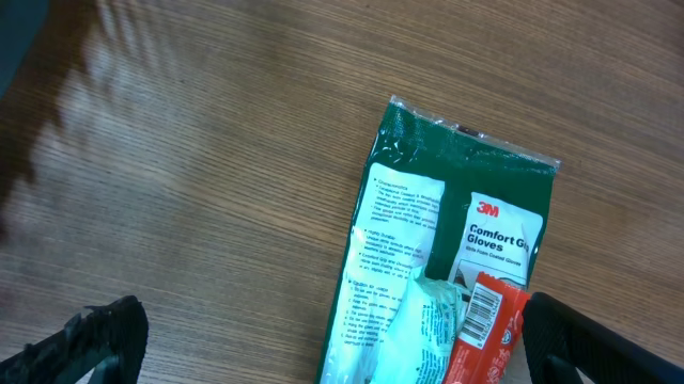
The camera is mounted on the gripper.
Are the gripper fingertips closer than 0.08 metres to the red tube-like pack @ 493,325?
Nope

Are the gripper fingertips closer than 0.3 metres to the green packet @ 450,217?
Yep

